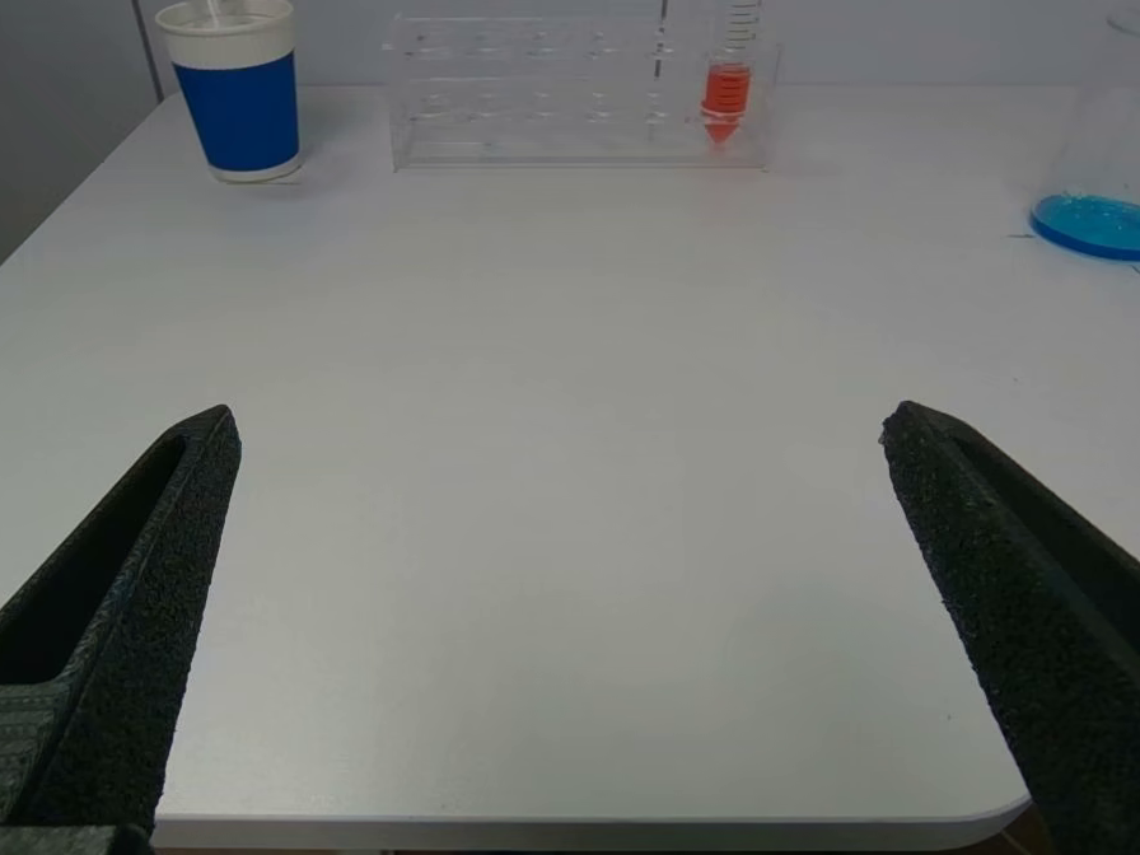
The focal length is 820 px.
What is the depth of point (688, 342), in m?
0.371
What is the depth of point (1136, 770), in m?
0.070
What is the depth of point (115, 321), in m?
0.390
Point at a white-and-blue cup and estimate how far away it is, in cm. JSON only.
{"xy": [214, 46], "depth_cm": 45.5}
